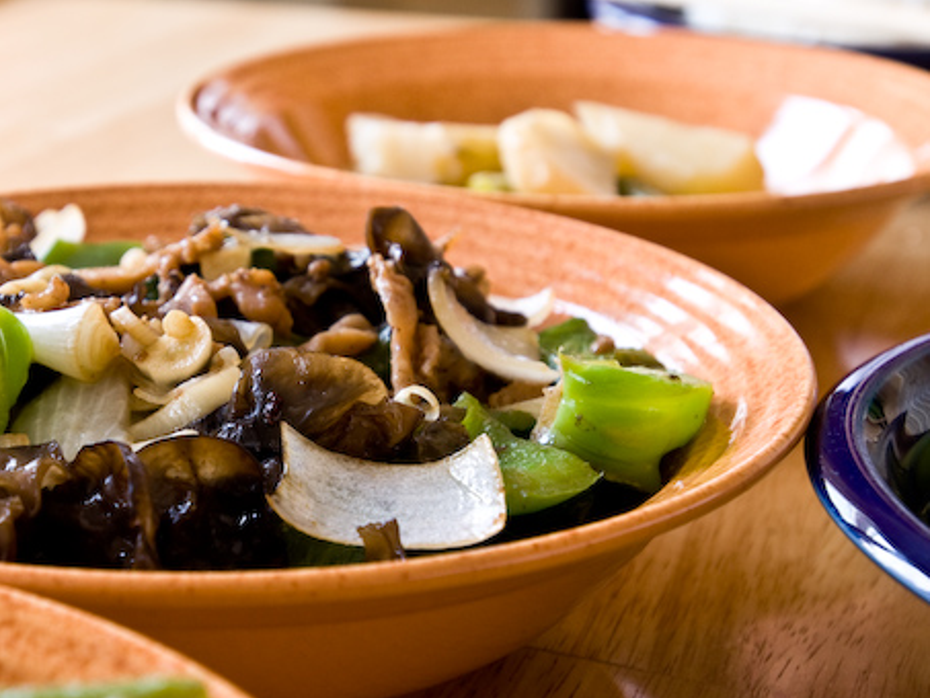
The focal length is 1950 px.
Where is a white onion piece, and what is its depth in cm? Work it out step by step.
Pixel: (391, 495)
Opposite edges: (276, 489), (506, 503)
Size in pixels = √((506 − 276)² + (503 − 489)²) = 230 px
Physical size ≈ 4.4 cm
Distance = focal length × physical size / size in pixels = 1950 × 4.4 / 230 = 37.3 cm
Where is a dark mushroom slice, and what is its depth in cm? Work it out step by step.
Pixel: (210, 506)
Opposite edges: (163, 440), (257, 567)
Size in pixels = √((257 − 163)² + (567 − 440)²) = 158 px
Physical size ≈ 3.0 cm
Distance = focal length × physical size / size in pixels = 1950 × 3.0 / 158 = 37.0 cm
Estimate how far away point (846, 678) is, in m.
0.387
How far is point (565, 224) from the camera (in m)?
0.509
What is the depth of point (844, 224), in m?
0.550
